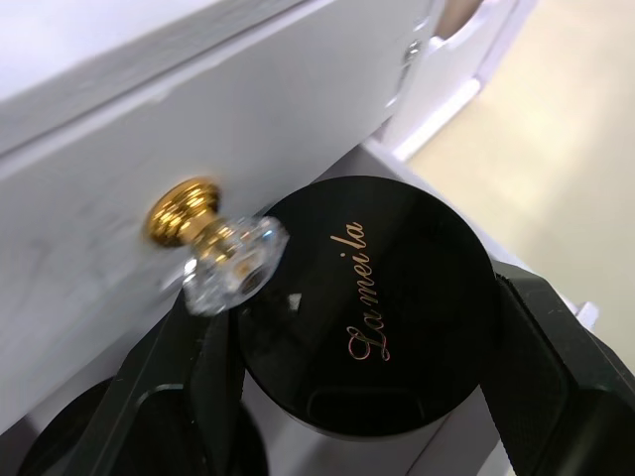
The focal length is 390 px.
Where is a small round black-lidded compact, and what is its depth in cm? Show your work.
Pixel: (369, 332)
Edge pixels: (328, 433), (413, 187)
Size in the image = sqrt((413 - 328)^2 + (433 - 187)^2) = 260 px
Actual size: about 5.2 cm
Depth = focal length * actual size / size in the image = 390 * 5.2 / 260 = 7.8 cm
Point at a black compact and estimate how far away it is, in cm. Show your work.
Pixel: (387, 314)
Edge pixels: (347, 178), (347, 438)
Size in the image = 438 - 178 = 260 px
Actual size: about 5.1 cm
Depth = focal length * actual size / size in the image = 390 * 5.1 / 260 = 7.6 cm
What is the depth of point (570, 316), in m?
0.066
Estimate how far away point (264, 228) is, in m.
0.073
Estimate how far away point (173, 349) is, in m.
0.061
